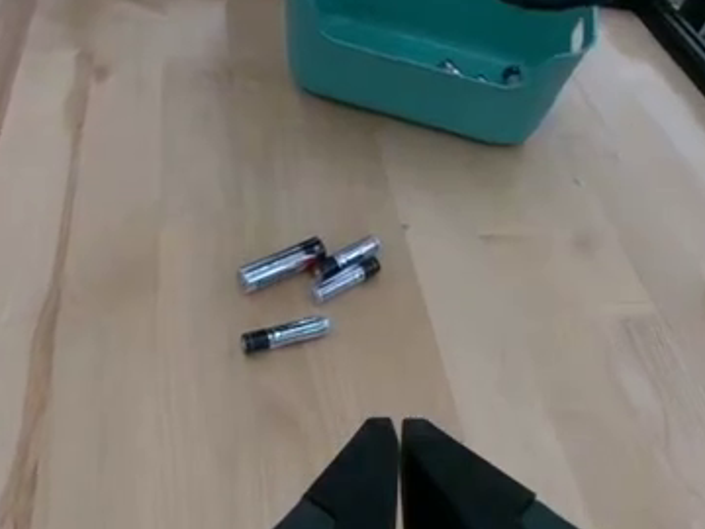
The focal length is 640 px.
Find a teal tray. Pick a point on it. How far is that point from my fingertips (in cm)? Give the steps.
Where the fingertips would meet: pixel (401, 438), depth: about 10.9 cm
Teal tray: pixel (484, 89), depth: about 39.9 cm
Ahead = object depth - fingertip depth = 39.9 - 10.9 = 29.0 cm
Right of the fingertips: about 8.1 cm
Down from the fingertips: about -17.1 cm
Distance = sqrt(ahead^2 + right^2 + down^2) = sqrt(29.0^2 + 8.1^2 + (-17.1)^2) = 34.6 cm
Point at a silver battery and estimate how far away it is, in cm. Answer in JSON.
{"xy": [363, 269], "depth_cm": 34.3}
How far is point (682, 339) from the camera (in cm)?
35.5
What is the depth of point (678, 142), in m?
0.48
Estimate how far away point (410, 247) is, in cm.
36.9
